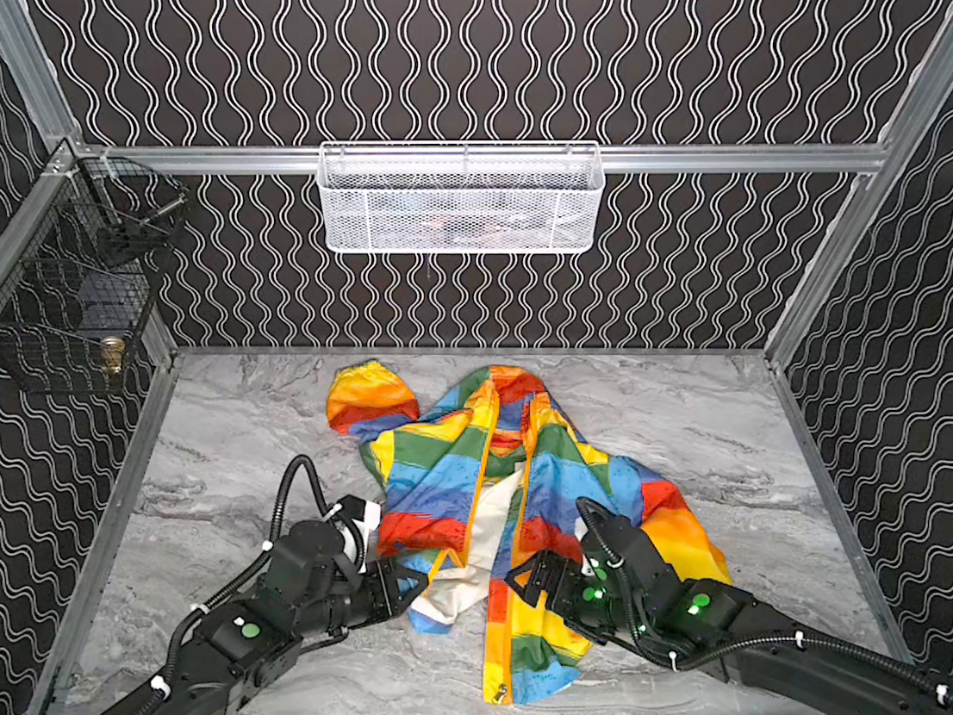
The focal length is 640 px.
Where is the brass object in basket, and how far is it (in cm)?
(112, 344), 82.7 cm
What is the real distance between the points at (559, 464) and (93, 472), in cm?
73.8
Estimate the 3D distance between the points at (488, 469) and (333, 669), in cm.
37.4
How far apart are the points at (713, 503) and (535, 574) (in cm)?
43.2
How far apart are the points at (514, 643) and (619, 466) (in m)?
0.329
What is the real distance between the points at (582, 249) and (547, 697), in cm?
61.9
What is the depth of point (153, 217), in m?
0.925
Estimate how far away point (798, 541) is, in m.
0.968
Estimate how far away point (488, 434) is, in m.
1.030
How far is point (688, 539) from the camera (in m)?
0.920
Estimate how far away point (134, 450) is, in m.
1.141
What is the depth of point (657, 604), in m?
0.625
